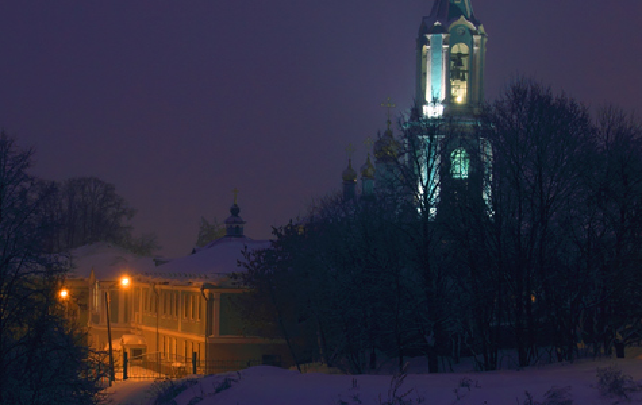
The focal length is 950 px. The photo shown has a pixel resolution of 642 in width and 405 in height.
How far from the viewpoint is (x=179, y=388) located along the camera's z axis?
27098mm

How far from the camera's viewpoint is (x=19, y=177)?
25366mm

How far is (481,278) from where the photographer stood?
105ft

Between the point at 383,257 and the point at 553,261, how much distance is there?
5.88 metres

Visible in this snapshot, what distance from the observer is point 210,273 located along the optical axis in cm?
5282

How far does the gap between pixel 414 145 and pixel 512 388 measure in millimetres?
14935

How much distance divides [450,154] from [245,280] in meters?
16.9

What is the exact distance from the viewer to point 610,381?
17.7 meters

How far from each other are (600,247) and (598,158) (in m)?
2.88

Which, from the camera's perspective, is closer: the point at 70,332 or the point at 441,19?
the point at 70,332

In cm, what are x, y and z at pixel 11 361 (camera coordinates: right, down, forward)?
(-792, 406, 2366)

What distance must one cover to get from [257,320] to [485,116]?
63.4 ft

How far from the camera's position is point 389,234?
34115 millimetres

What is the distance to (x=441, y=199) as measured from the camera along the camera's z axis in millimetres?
32665

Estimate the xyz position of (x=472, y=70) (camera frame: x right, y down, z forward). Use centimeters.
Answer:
(933, -811, 6031)

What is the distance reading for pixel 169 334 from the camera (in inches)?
2161

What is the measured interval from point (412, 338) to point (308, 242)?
9.38 m

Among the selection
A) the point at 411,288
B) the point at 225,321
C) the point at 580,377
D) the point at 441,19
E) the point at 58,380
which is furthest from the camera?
the point at 441,19

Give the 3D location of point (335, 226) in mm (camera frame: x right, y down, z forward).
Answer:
(578, 986, 38625)

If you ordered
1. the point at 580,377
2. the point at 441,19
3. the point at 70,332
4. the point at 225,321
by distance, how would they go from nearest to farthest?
the point at 580,377
the point at 70,332
the point at 225,321
the point at 441,19

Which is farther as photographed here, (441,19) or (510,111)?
(441,19)

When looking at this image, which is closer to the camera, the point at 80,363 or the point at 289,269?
the point at 80,363

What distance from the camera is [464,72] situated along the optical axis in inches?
2365
